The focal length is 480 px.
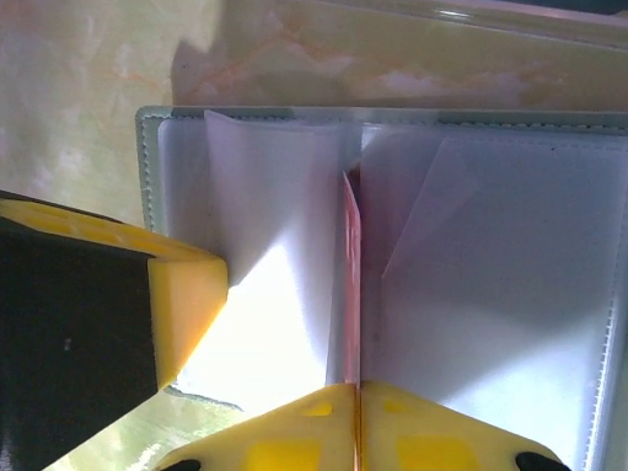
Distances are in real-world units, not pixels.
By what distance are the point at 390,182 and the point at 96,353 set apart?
0.080 m

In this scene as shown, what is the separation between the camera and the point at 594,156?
96mm

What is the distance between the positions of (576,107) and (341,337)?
0.085 m

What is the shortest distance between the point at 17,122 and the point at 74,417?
0.153m

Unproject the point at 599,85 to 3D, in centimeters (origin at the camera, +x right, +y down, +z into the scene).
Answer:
(6.0, -3.2, 9.5)

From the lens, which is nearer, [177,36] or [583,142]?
[583,142]

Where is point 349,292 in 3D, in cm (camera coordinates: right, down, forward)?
(1.0, 1.6, 13.3)

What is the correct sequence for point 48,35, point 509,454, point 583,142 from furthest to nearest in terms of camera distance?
point 48,35 > point 583,142 > point 509,454

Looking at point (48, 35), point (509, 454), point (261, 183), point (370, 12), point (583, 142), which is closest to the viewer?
point (509, 454)

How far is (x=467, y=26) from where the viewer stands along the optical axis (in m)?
0.106

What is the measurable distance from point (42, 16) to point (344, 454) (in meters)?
0.199

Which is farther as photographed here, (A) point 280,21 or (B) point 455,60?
(A) point 280,21

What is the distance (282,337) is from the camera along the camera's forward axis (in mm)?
149

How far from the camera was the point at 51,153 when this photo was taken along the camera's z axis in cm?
20.5

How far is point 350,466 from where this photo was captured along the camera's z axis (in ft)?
0.208

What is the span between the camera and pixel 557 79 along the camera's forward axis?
0.099 metres

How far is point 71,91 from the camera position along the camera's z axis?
189 millimetres

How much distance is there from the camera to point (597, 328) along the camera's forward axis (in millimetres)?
102

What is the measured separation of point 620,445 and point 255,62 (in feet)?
0.455

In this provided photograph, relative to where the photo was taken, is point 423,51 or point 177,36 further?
point 177,36

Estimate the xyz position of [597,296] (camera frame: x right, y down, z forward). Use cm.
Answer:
(6.3, 1.4, 10.1)

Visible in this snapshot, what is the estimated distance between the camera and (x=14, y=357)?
10.3 centimetres

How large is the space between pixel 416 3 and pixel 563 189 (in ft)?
0.184
